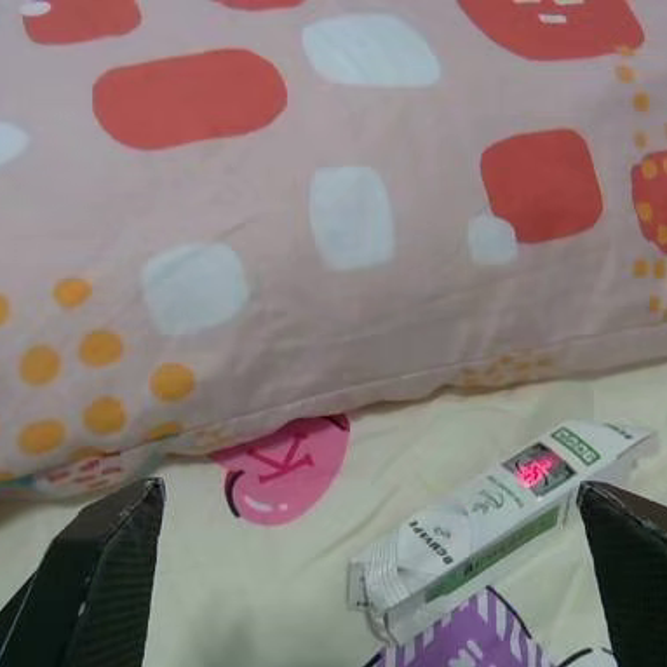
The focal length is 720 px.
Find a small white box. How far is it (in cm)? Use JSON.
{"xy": [497, 532], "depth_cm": 30.6}
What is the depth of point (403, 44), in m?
0.324
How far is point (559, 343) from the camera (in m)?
0.351
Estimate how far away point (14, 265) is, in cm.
26.5
